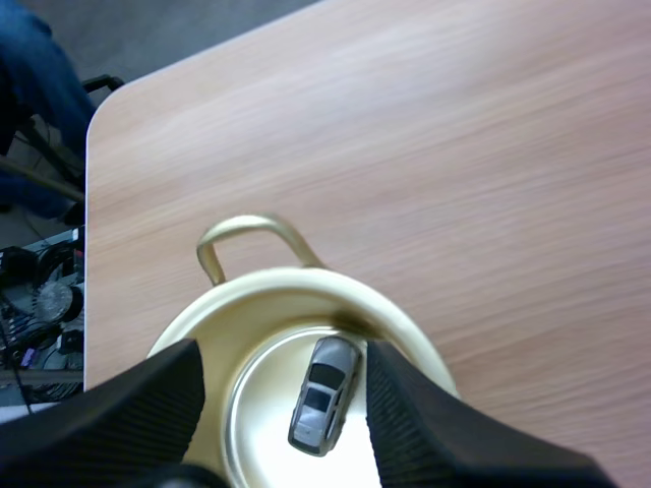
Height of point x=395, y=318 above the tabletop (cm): 7
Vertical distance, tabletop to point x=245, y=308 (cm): 5
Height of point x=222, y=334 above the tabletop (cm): 4
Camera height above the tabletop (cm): 24
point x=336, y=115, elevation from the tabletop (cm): 0
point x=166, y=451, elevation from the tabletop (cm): 15
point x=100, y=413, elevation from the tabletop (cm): 18
